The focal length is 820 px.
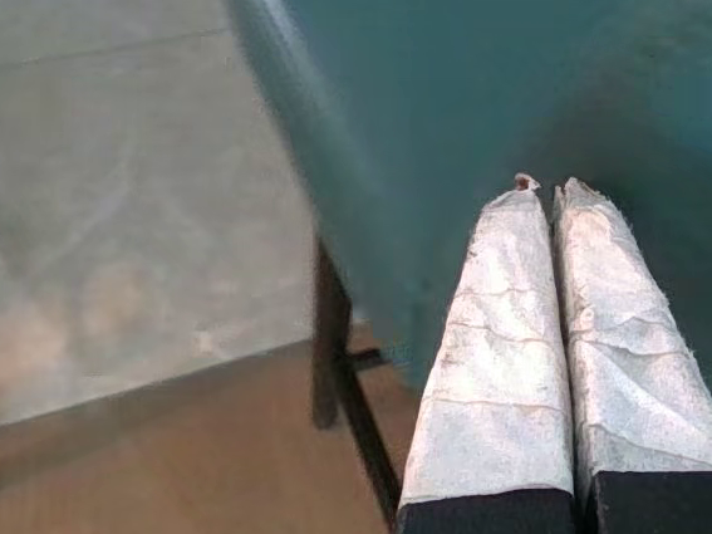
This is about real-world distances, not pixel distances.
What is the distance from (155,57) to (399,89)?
110.3 cm

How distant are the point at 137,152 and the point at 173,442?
1.523 ft

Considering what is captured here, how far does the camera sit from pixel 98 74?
4.333ft

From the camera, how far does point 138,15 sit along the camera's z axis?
141.5 centimetres

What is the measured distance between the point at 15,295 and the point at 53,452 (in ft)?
0.752

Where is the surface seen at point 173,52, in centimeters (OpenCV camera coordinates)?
(-28.2, -34.4, 135.3)

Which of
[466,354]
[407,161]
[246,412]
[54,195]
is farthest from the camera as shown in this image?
[54,195]

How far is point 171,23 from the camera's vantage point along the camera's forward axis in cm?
139.9

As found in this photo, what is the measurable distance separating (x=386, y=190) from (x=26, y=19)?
129.4 cm

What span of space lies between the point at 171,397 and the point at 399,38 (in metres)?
0.705

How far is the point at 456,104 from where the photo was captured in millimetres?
315

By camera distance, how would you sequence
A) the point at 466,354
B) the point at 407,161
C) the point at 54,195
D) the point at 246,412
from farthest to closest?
the point at 54,195 → the point at 246,412 → the point at 407,161 → the point at 466,354

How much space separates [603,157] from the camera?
0.133 m

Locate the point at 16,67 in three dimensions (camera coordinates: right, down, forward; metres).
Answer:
(-0.511, -0.308, 1.335)

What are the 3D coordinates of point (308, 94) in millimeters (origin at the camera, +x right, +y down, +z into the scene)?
(-18, -71, 339)

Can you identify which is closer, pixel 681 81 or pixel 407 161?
pixel 681 81

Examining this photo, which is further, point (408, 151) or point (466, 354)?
point (408, 151)

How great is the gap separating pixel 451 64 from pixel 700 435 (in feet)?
0.873

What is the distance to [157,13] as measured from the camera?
55.87 inches

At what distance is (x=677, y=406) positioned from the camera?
0.087m

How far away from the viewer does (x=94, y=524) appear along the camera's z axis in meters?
0.882

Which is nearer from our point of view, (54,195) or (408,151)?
(408,151)

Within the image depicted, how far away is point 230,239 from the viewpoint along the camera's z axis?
1108mm
